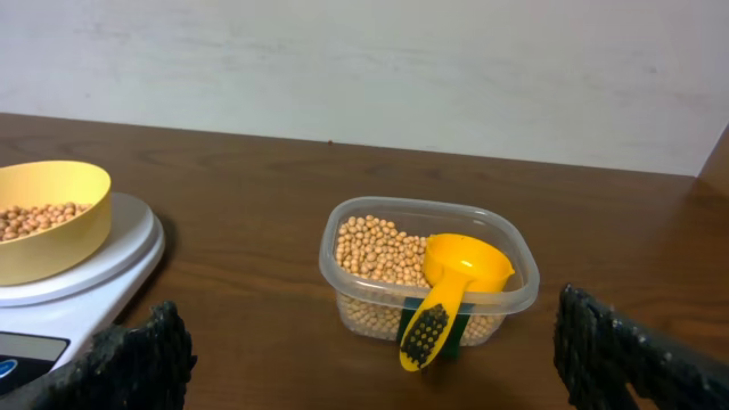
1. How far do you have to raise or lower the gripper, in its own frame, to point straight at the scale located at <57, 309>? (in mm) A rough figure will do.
107 mm down
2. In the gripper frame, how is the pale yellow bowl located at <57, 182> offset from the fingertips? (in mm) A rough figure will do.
266 mm to the left; 45 mm down; 224 mm forward
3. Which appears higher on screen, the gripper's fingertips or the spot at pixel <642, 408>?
the gripper's fingertips
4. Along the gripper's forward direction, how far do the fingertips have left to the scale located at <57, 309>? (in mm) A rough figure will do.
133 mm
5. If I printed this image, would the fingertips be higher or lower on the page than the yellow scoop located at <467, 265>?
lower
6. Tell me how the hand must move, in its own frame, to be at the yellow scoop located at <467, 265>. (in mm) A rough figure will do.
80 mm to the right; 89 mm down; 165 mm forward
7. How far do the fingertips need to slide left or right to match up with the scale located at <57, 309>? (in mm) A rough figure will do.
218 mm to the left
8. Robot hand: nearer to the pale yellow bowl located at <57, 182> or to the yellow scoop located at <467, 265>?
the yellow scoop
